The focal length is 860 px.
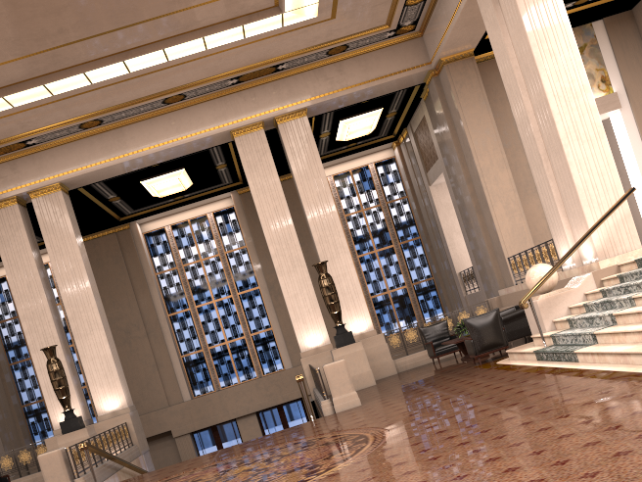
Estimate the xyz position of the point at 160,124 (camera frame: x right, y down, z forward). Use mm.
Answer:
(-3611, -2576, 19662)

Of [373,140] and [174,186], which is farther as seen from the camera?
[373,140]

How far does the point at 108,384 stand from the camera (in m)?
19.1

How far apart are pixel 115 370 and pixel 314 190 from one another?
6.04 m

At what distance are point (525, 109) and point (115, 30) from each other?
23.5 feet

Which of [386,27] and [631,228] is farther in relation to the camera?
[386,27]

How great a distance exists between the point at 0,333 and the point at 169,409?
232 inches

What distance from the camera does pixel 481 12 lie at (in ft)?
50.6

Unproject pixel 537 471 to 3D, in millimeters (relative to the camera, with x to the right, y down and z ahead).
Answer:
(1375, 1458, 5356)

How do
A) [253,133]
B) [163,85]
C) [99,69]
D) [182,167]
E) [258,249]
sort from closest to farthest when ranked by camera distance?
1. [99,69]
2. [163,85]
3. [253,133]
4. [182,167]
5. [258,249]

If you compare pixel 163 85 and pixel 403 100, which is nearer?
pixel 163 85

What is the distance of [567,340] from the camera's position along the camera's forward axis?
462 inches

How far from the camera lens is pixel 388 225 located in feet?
89.1

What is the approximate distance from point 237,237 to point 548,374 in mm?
17640

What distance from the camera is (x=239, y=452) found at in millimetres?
12500

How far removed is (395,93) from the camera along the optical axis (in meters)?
21.9

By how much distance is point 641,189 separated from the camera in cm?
2029

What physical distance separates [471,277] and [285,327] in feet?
19.9

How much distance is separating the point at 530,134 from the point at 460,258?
10.1 meters

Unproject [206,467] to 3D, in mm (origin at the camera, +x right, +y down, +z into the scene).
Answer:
(-1594, 3159, 11793)

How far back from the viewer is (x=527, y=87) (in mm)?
14632

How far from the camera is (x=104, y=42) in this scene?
15.8 m

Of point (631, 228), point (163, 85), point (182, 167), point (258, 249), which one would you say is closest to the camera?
point (631, 228)
